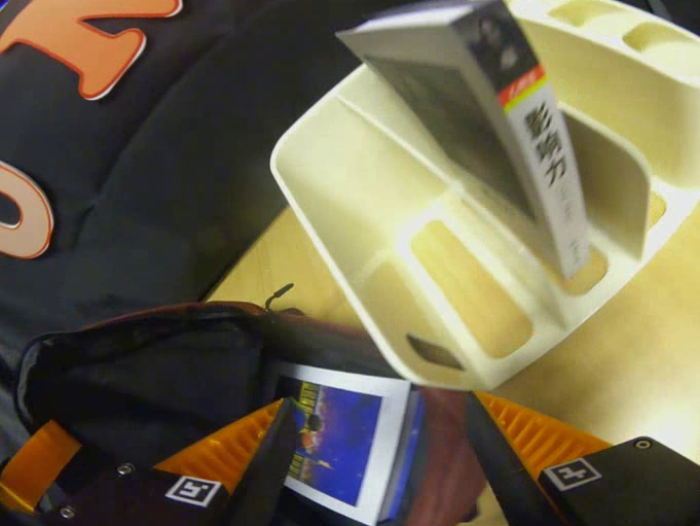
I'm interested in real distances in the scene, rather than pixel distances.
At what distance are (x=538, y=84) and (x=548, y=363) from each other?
0.733ft

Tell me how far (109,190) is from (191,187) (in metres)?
0.132

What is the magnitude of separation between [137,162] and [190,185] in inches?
3.77

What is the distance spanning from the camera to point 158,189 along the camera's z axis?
1.356 ft

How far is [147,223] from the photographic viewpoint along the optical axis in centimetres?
45.0

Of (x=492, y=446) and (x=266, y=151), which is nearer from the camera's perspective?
(x=492, y=446)

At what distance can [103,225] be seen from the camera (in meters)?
0.413

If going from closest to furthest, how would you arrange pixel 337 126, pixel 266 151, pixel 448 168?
pixel 337 126 < pixel 448 168 < pixel 266 151

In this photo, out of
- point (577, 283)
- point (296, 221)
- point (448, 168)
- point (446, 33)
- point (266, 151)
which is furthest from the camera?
point (296, 221)

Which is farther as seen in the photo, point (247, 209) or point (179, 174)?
point (247, 209)

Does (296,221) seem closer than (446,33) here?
No

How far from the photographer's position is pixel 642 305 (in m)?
0.181

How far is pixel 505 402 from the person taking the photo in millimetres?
116

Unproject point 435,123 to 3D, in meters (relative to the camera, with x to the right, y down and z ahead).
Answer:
(0.064, -0.120, 0.223)

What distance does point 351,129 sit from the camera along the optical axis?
0.265 m

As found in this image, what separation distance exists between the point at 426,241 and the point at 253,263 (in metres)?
0.350

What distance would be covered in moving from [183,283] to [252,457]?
0.574m

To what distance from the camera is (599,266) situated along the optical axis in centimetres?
21.5

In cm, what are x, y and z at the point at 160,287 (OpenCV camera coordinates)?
(-36.6, 5.3, 56.2)

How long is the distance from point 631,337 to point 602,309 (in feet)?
0.123

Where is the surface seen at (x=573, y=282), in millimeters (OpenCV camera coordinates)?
(181, 18, 224)

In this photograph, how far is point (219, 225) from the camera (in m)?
0.525

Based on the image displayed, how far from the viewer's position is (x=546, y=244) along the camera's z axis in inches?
8.00
